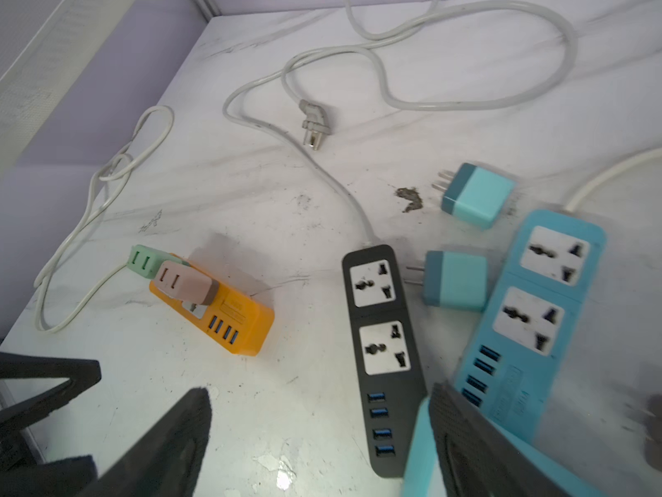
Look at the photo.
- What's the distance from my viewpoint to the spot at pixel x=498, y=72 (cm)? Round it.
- 31 cm
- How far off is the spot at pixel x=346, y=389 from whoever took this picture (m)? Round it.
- 0.25 m
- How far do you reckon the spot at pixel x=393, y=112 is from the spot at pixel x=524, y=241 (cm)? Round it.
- 20 cm
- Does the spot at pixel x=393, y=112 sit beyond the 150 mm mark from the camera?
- yes
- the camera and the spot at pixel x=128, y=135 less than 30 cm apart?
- no
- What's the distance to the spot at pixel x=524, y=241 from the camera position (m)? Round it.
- 0.22 m
